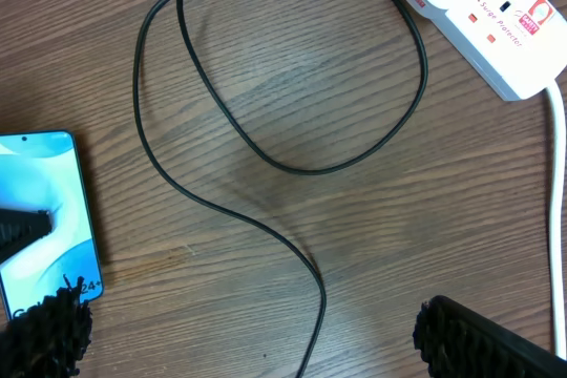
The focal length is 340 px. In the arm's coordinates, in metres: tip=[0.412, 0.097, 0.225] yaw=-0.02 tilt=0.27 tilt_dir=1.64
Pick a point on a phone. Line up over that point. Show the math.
Phone: at (23, 164)
Going straight down, the gripper lands at: (268, 184)
Offset right in the image ≈ -0.223 m
Offset up in the image ≈ 0.019 m
Image right, in the arm's axes = (cos(yaw), sin(yaw)) = (cos(-0.02), sin(-0.02)) = (1.000, -0.020)
Image up, in the arm's axes = (-sin(yaw), cos(yaw)) = (0.020, 1.000)
Move = offset right · image right + offset up · image up = -0.223 · (1.000, -0.020) + 0.019 · (0.020, 1.000) = (-0.223, 0.023) m
New position = tip + move = (0.412, 0.097) + (-0.223, 0.023) = (0.189, 0.120) m
Distance to move = √((-0.223)² + 0.023²) = 0.224 m
Lined up before the move (within 0.02 m)? 0.224 ≥ 0.02, so no
